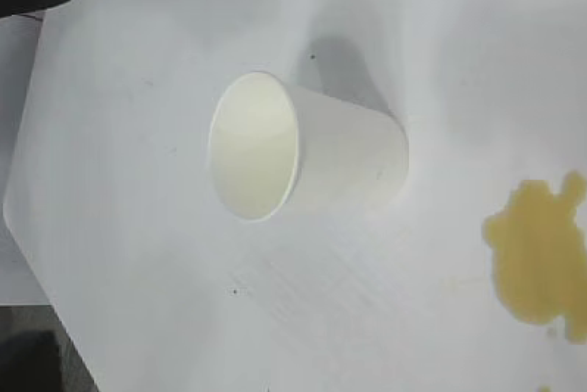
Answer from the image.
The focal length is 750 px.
Prompt: Can you estimate how wide the cup actually is?
1. 8.5 inches
2. 4.2 inches
3. 17.2 inches
4. 2.1 inches
Response: 4. 2.1 inches

Prompt: If you measured the cup with a tape, what would you get along its longest side?
1. 3.8 inches
2. 5.9 inches
Response: 1. 3.8 inches

Prompt: Tell me the distance from the camera to the cup.
1. 50.2 inches
2. 12.9 inches
3. 25.5 inches
Response: 2. 12.9 inches

